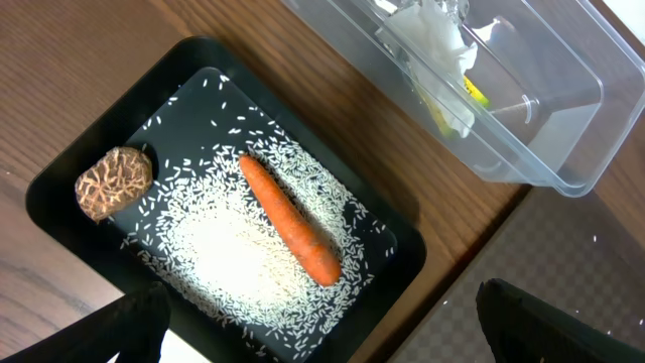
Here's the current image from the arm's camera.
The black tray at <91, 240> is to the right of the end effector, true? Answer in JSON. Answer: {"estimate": false}
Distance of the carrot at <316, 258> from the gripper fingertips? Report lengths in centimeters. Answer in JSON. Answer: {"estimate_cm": 18.5}
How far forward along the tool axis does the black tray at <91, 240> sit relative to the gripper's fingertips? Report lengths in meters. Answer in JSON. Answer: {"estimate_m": 0.146}
